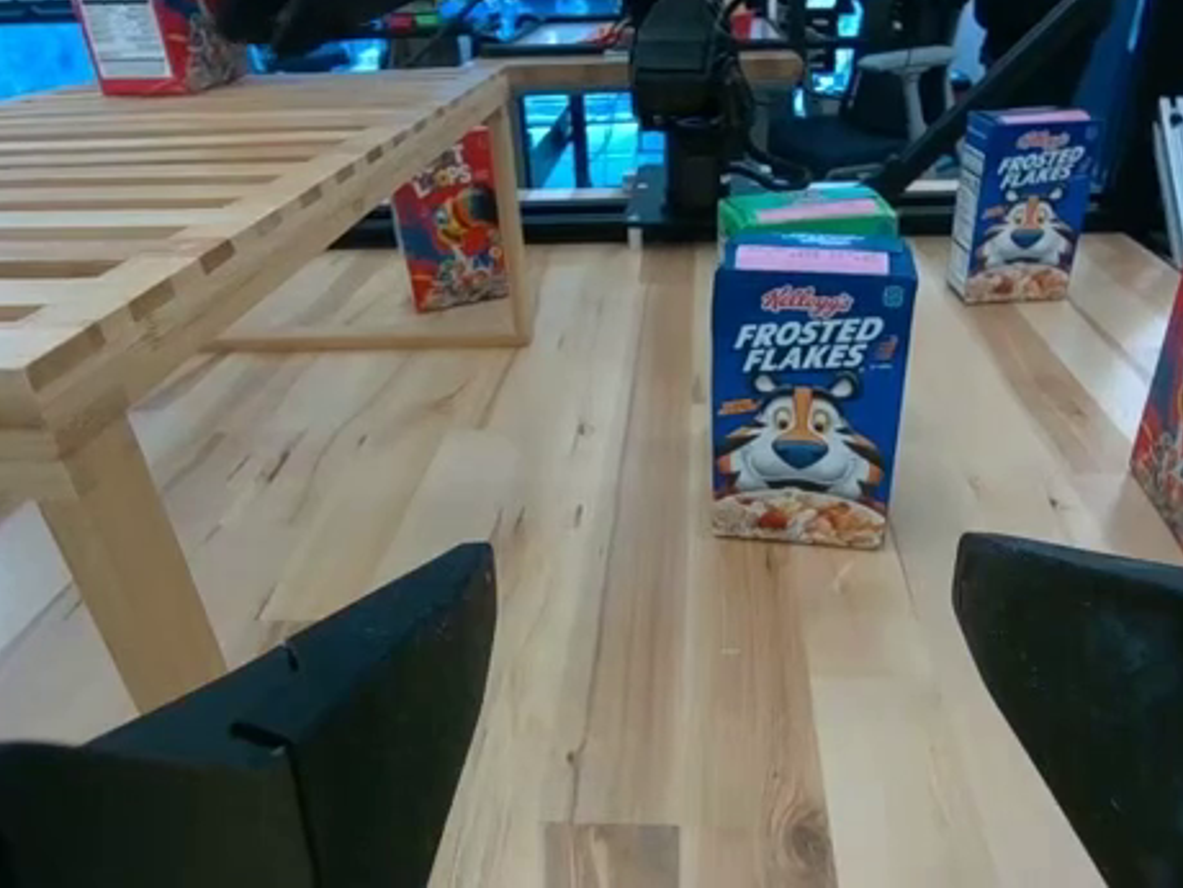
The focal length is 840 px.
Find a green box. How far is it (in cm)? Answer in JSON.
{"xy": [847, 209], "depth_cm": 36.5}
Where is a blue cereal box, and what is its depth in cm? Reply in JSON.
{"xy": [811, 292], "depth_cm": 31.4}
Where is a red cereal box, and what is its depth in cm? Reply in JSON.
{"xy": [446, 214], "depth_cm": 59.8}
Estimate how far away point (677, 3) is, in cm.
64.2
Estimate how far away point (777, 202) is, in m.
0.388
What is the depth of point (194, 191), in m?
0.249
